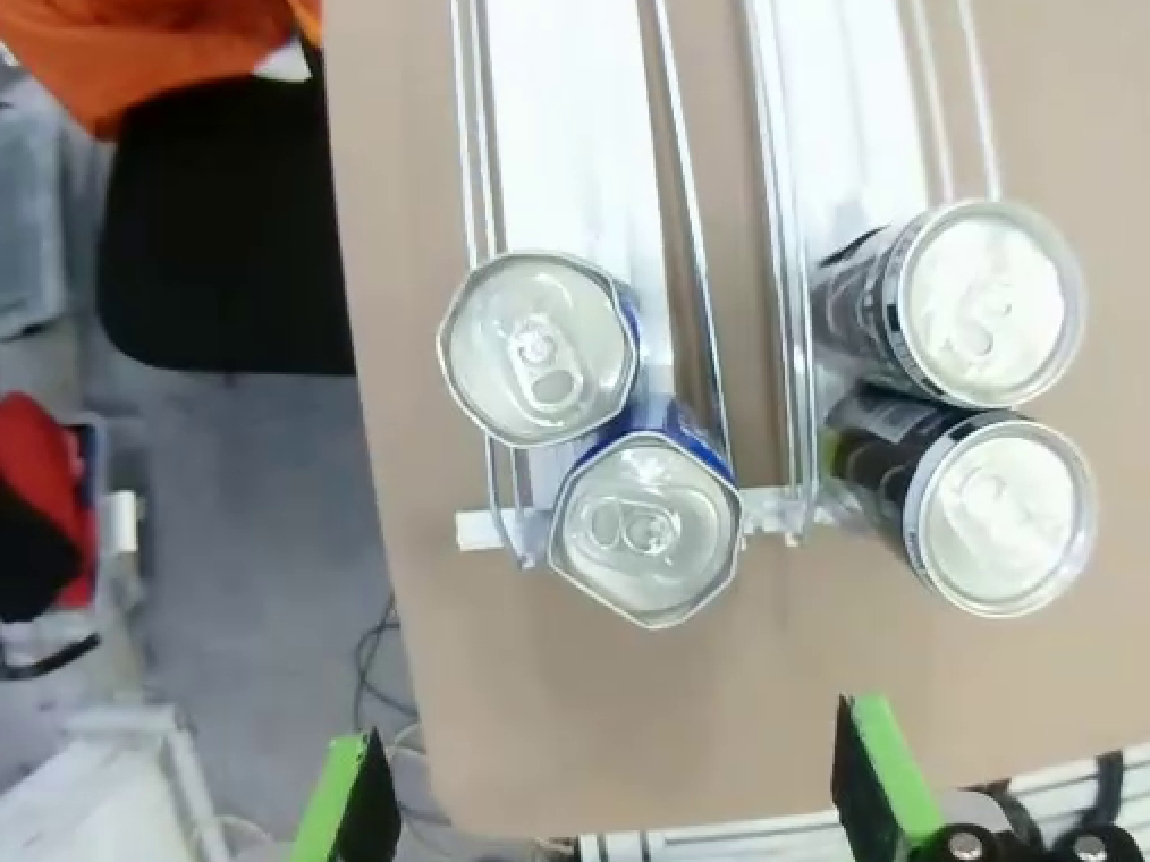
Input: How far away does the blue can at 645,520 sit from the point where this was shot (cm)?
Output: around 21.4 cm
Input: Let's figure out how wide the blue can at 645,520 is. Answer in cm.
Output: around 5.2 cm
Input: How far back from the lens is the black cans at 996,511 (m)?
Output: around 0.201 m
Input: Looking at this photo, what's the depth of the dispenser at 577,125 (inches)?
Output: around 12.7 in
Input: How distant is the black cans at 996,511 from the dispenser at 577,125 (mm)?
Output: around 233 mm
